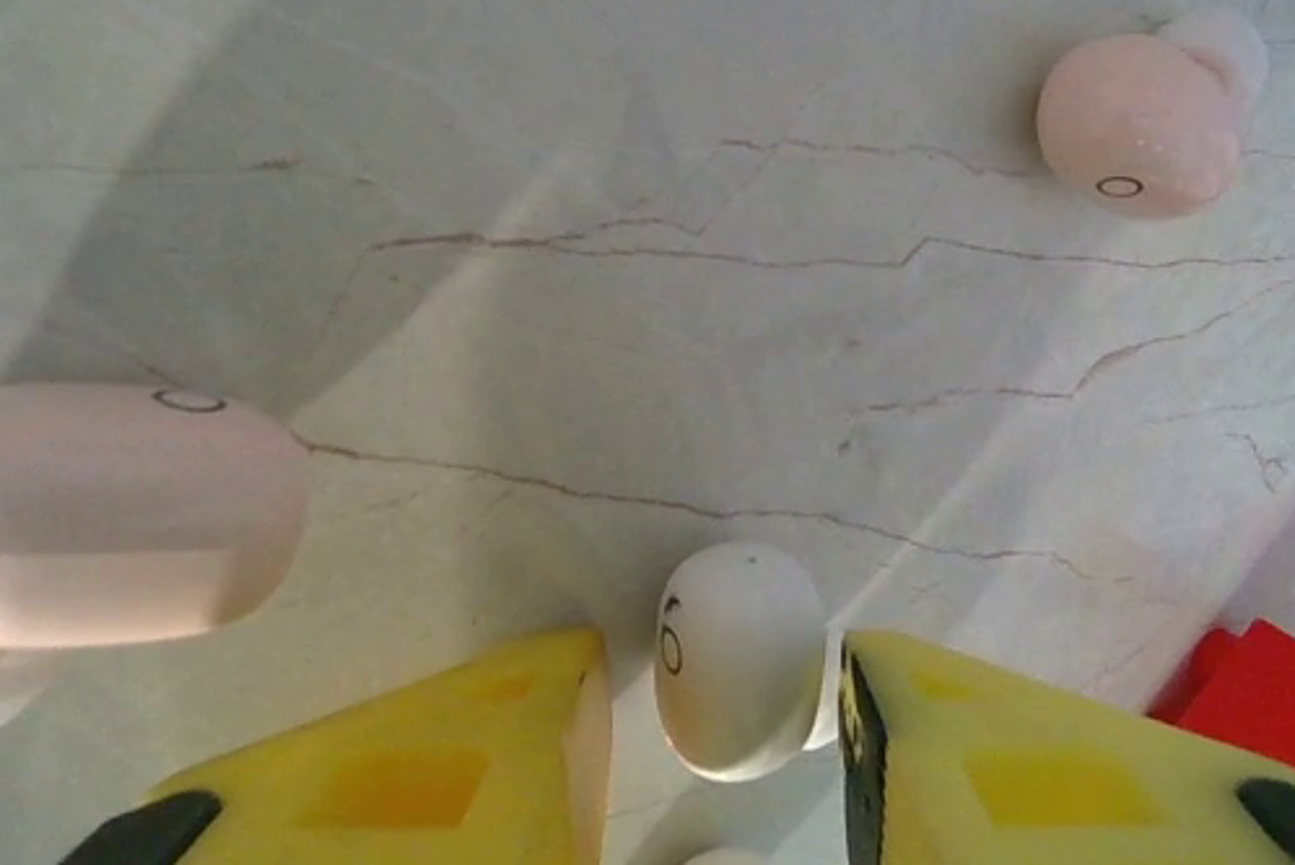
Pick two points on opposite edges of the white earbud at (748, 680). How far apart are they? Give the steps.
Actual size ≈ 2.0 cm
Opposite edges: (748, 544), (748, 780)
Size in pixels = 780 − 544 = 236 px
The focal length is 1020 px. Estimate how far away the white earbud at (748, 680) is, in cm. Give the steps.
Distance from the camera = focal length × actual size ÷ size in pixels = 1020 × 2.0 ÷ 236 = 8.6 cm
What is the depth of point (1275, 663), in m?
0.148
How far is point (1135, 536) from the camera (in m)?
0.137
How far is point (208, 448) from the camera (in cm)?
6.0
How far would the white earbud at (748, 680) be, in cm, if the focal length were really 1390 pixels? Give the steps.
Distance from the camera = focal length × actual size ÷ size in pixels = 1390 × 2.0 ÷ 236 = 11.8 cm
